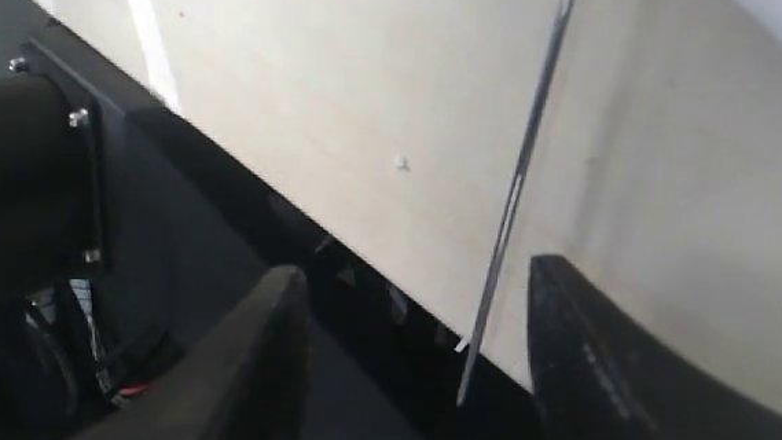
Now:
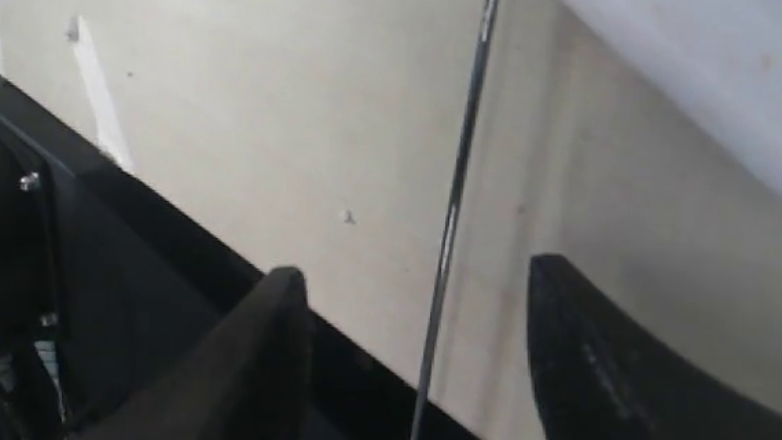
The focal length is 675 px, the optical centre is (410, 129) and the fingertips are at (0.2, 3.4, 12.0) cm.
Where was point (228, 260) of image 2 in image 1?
[275, 204]
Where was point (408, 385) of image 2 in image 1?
[459, 337]
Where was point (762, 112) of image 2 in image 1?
out of view
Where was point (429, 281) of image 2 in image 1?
[489, 233]
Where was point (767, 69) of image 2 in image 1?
out of view
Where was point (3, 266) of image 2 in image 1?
[49, 199]
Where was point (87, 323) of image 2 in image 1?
[129, 261]
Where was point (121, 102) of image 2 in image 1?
[172, 43]
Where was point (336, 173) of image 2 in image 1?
[393, 119]
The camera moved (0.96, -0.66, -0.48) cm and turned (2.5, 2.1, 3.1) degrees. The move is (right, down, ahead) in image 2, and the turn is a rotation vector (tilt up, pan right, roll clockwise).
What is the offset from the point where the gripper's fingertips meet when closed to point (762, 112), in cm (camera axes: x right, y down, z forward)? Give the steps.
Same point in image 1: out of view, so can't triangulate
Estimated depth ≈ 10.1 cm
Right of the camera = (x − centre x) × depth / focal length = (762 − 410) × 10.1 / 675 = 5.3 cm
Down from the camera = (y − centre y) × depth / focal length = (112 − 129) × 10.1 / 675 = -0.3 cm
Offset = (right, down, depth) − fingertips = (5.3, -0.3, 10.1) − (0.2, 3.4, 12.0) = (5.1, -3.7, -1.9) cm
Between the fingers? no
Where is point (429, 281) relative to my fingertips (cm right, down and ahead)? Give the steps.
Same point in image 1: (489, 233)
Lens distortion: small
Corrected for the turn = (489, 233) rotated by (-2.5, -2.1, -3.1) degrees = (471, 259)
Shift in x = 471 − 429 = 42 px
Pixels from centre = 471 − 410 = 61 px
Depth = (focal length × move right − pixels from centre × move ahead) / shift = (675 × 0.96 − 61 × (-0.48)) / 42 = (648 − (-29.28)) / 42 = 677.28 / 42 = 16.1 cm
Right of the camera = (x − centre x) × depth / focal length = (429 − 410) × 16.1 / 675 = 0.5 cm
Down from the camera = (y − centre y) × depth / focal length = (281 − 129) × 16.1 / 675 = 3.6 cm
Offset = (right, down, depth) − fingertips = (0.5, 3.6, 16.1) − (0.2, 3.4, 12.0) = (0.3, 0.2, 4.1) cm
Between the fingers? no
